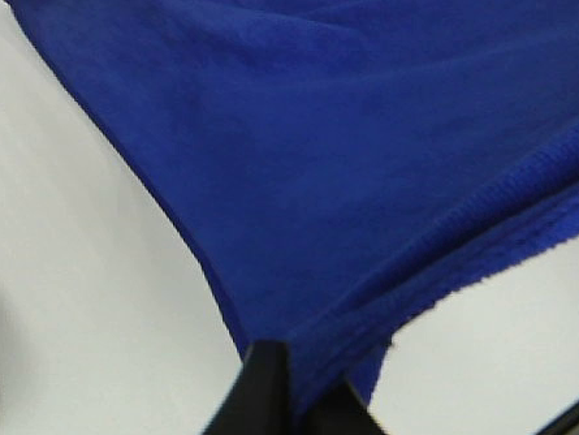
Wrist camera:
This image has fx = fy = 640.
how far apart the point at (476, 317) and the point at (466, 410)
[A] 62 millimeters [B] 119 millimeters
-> [A]
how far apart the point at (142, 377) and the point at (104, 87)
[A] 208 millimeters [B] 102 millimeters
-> [A]
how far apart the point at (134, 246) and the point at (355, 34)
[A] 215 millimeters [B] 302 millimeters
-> [A]
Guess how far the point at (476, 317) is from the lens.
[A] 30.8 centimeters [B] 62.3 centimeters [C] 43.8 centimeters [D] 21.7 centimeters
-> [C]
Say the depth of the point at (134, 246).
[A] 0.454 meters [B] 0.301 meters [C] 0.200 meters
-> [A]
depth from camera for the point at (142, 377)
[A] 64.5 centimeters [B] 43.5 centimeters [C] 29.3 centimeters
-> [B]
